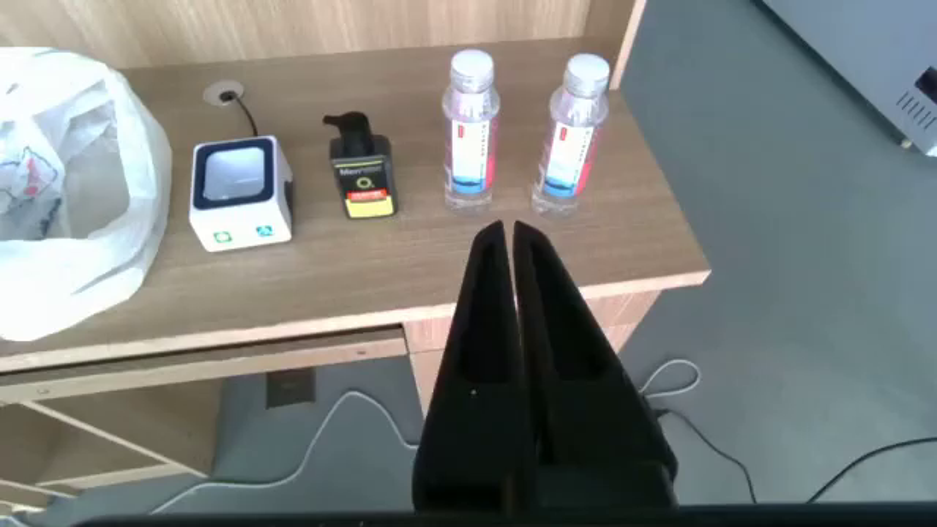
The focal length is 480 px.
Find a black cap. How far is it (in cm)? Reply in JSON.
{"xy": [353, 123], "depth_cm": 47.7}
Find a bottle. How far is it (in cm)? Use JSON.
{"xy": [580, 100], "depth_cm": 44.9}
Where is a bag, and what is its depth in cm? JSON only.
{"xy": [85, 154], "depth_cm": 57.6}
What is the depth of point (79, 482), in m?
0.94
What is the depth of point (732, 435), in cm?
118.4
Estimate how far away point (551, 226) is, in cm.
58.4
